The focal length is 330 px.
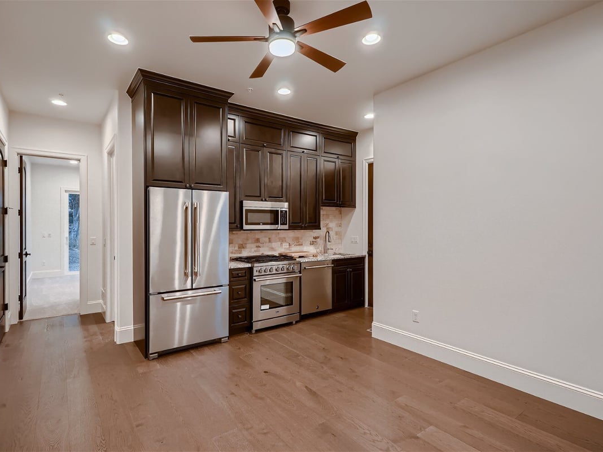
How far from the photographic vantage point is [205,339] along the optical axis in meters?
3.61

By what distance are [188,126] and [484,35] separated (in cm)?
286

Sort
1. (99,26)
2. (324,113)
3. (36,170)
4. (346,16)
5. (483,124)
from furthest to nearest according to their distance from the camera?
1. (36,170)
2. (324,113)
3. (483,124)
4. (99,26)
5. (346,16)

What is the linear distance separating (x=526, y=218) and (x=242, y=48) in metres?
2.78

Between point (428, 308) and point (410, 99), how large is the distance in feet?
7.26

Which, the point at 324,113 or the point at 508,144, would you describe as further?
the point at 324,113

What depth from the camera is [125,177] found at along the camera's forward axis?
370cm

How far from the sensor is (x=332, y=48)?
2.93 meters

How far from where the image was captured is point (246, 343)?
3758mm

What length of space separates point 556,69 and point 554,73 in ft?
0.11

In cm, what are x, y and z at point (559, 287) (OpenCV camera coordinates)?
(195, 47, 259)

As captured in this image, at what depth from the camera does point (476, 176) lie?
306cm

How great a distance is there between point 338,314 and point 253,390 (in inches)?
99.7

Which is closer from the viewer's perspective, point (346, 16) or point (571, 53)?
point (346, 16)

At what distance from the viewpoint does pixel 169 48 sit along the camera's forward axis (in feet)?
9.34

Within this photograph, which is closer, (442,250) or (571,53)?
(571,53)

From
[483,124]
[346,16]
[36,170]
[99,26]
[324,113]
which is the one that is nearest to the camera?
[346,16]

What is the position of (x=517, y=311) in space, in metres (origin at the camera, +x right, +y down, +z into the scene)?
(1.78, 0.71, 2.81)

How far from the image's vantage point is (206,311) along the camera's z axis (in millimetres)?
3613

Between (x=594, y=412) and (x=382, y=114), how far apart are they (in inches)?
126

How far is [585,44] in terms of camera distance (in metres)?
2.47

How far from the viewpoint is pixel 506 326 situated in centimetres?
288

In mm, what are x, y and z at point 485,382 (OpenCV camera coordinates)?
(1566, 1336, 2899)
